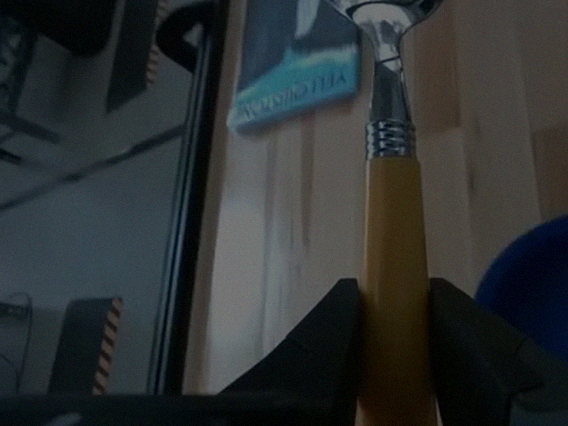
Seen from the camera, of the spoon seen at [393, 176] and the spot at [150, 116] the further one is the spot at [150, 116].
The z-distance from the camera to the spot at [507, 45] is 0.31 m.
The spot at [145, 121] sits 2.69 m from the camera.
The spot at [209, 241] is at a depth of 0.47 m.
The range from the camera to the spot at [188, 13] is 0.56 m.
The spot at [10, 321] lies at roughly 3.10 m from the camera.
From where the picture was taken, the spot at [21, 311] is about 3.05 m away.
